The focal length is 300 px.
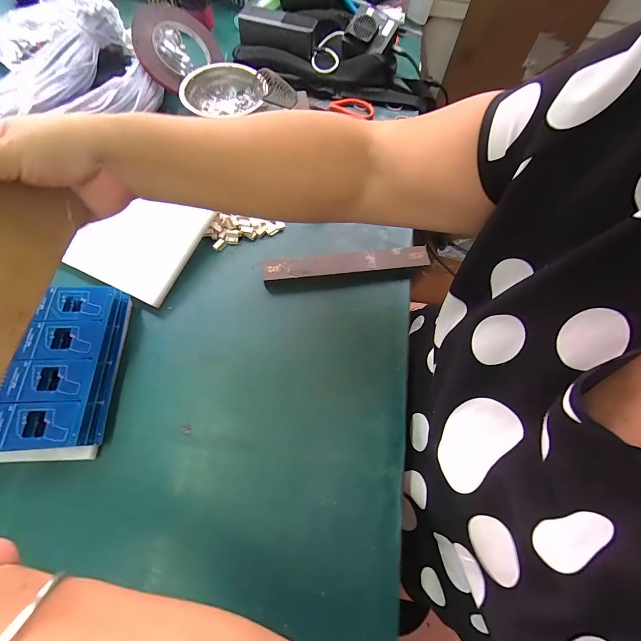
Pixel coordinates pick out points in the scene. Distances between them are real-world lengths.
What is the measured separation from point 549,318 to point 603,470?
8.9 cm

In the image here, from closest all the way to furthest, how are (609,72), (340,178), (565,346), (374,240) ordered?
(609,72) → (565,346) → (340,178) → (374,240)

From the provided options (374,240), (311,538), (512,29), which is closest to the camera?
(311,538)

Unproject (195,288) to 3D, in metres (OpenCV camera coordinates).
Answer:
(-0.155, -0.040, 0.375)

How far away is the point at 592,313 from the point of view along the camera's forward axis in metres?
0.18

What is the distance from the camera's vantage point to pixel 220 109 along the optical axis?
47.0 centimetres

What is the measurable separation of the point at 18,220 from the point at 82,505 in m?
0.25

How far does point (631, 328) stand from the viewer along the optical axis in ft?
0.55

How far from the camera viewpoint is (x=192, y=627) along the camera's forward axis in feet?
0.56

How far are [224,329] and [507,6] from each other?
0.75 meters

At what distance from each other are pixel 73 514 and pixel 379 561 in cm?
27.4

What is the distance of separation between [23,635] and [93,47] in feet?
2.26

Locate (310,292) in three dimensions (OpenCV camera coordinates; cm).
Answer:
(-1.3, -3.5, 37.5)

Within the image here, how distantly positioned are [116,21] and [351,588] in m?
0.79

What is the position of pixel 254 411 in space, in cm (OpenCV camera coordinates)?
(-6.9, 9.5, 31.4)

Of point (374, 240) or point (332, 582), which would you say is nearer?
point (332, 582)

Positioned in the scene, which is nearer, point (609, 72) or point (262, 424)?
point (609, 72)

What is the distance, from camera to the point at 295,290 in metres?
0.37

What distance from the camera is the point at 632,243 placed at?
0.503 ft

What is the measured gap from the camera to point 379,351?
35.2 centimetres

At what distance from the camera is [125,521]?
10.69 inches

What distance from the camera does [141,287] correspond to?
1.155ft

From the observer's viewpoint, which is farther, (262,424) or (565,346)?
(262,424)
